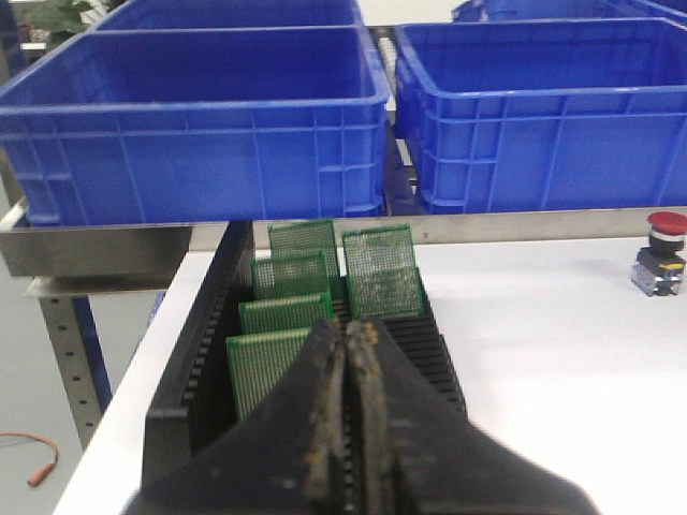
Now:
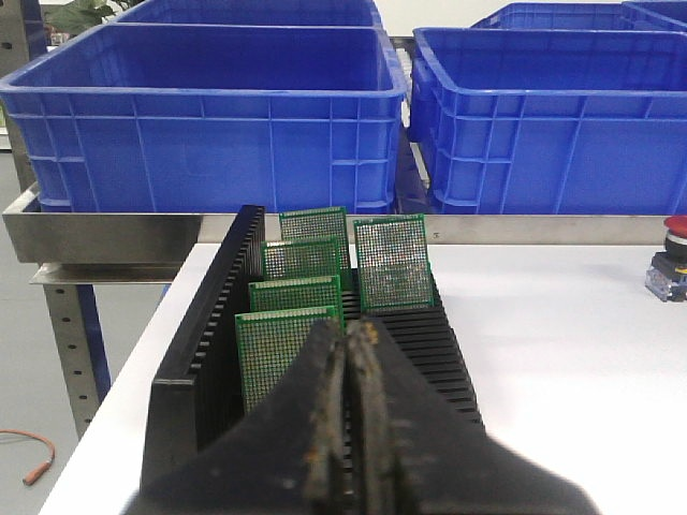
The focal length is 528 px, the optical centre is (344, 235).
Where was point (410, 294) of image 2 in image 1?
[400, 302]
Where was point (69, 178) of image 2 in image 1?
[56, 194]
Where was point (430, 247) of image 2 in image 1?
[420, 248]
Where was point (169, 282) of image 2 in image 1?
[163, 290]
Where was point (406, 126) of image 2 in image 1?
[392, 123]
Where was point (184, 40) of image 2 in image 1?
[165, 45]
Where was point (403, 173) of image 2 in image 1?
[390, 173]
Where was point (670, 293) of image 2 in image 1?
[655, 288]
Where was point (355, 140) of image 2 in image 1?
[341, 146]
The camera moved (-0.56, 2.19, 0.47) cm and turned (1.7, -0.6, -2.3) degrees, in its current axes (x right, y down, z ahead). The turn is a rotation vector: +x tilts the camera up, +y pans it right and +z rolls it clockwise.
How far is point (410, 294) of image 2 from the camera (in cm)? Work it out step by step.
Same point in image 1: (400, 302)
Lens distortion: small
Without the rotation = (400, 302) rotated by (-1.7, 0.6, 2.3) degrees = (403, 320)
Parallax in y = 320 - 294 = 26 px
Pixels from centre = 320 - 235 = 85 px
Depth = (focal length * move down - pixels from centre * move ahead) / parallax = (528 * 2.19 - 85 * 0.47) / 26 = (1156.32 - 39.95) / 26 = 1116.37 / 26 = 42.9 cm
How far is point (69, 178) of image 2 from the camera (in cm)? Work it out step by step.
Same point in image 1: (56, 194)
Lens distortion: small
Without the rotation = (56, 194) rotated by (-1.7, 0.6, 2.3) degrees = (65, 199)
Parallax in y = 199 - 178 = 21 px
Pixels from centre = 199 - 235 = -36 px
Depth = (focal length * move down - pixels from centre * move ahead) / parallax = (528 * 2.19 - (-36) * 0.47) / 21 = (1156.32 - (-16.92)) / 21 = 1173.24 / 21 = 55.9 cm
